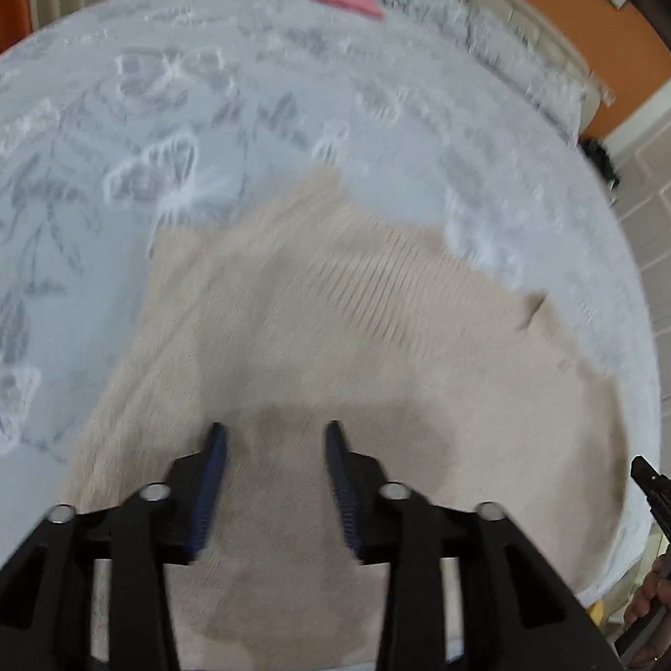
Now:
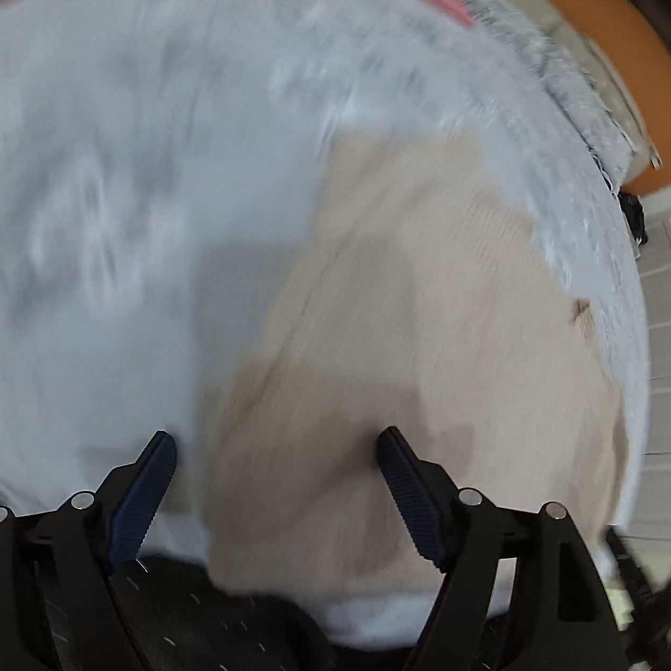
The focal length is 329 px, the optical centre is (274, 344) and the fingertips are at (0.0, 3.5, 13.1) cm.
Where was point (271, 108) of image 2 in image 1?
[107, 221]
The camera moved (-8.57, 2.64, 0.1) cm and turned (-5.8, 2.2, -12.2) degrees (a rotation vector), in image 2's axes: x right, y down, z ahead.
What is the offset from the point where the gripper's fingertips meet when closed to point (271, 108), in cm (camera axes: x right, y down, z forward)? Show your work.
Match in image 1: (107, 221)
Lens distortion: too large to triangulate
Depth ~ 15.1 cm
Right of the camera ~ -0.2 cm
Down from the camera ~ -13.4 cm
From the fingertips = (right, down, depth) - fingertips = (-0.2, -13.4, 15.1) - (0.0, 3.5, 13.1) = (-0.2, -16.9, 2.0) cm
Between the fingers? no
